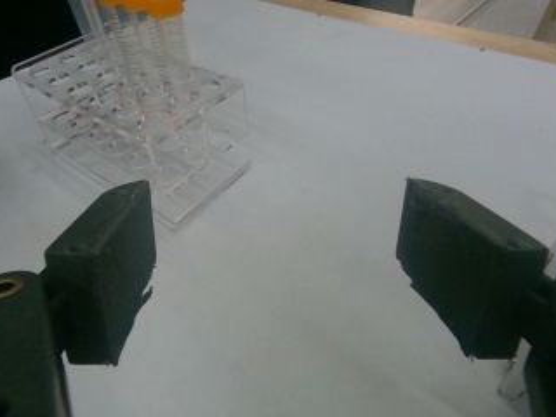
Input: Is the spot at (181,397) nearer the camera than the spot at (165,270) is? (yes/no)
Output: yes
Input: I'm wondering how far the spot at (244,294) is from the spot at (23,188). No need to be exact. Write numbers in words.
Output: two hundred millimetres
Input: Looking at this photo, would you say the spot at (23,188) is nearer to the camera than the spot at (244,294)? (yes/no)
Output: no
Input: What's the length of the vector from the spot at (185,318) to the spot at (214,87)? No need to be exact. Write numbers in words.
Output: one hundred forty-four millimetres
Input: Is the spot at (185,318) located more distant from the camera compared to the spot at (261,158)? (yes/no)
Output: no
Input: What distance separates the spot at (214,87) from the camera? No need to be exact. Write numbers in words.
Output: two hundred forty-one millimetres
Input: Can you estimate how far the spot at (165,270) is from the spot at (261,158)? No need to be exact. Write numbers in words.
Output: one hundred eighteen millimetres
